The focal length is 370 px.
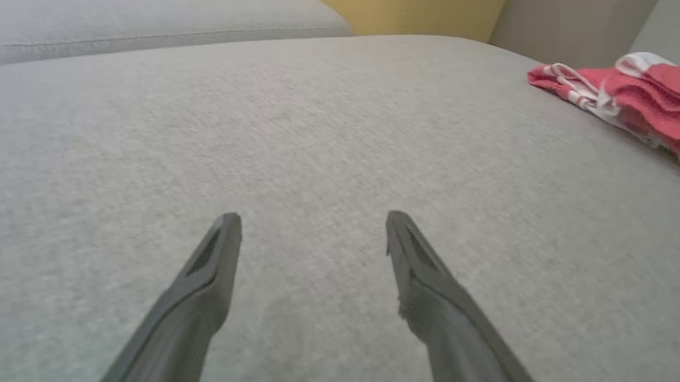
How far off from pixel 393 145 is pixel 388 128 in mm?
19

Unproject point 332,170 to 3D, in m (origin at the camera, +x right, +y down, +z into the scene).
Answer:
(-0.004, -0.009, 0.173)

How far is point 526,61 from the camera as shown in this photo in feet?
1.491

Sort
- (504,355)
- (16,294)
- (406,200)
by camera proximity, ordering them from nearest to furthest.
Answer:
(504,355)
(16,294)
(406,200)

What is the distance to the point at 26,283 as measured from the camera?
0.100m

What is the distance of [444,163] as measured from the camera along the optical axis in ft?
0.657

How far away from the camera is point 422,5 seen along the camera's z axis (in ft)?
2.088

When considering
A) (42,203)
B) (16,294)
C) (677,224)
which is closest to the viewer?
(16,294)

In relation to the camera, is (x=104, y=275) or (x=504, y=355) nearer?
(x=504, y=355)

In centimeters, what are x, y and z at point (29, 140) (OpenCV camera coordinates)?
(-13.7, -2.2, 15.0)

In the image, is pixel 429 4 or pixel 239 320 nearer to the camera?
pixel 239 320

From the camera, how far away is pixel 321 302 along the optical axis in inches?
4.66

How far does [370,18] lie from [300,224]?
0.622 meters

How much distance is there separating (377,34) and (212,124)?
56.3 centimetres

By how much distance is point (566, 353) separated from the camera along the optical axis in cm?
12.9

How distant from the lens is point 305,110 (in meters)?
0.214

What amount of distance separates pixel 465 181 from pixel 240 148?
0.113 meters

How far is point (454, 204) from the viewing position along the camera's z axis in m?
0.174

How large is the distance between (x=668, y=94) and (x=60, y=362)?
0.374 metres

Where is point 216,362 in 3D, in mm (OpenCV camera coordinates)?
(-34, 47, 97)

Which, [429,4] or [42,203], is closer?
[42,203]

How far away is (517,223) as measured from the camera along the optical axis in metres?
0.175
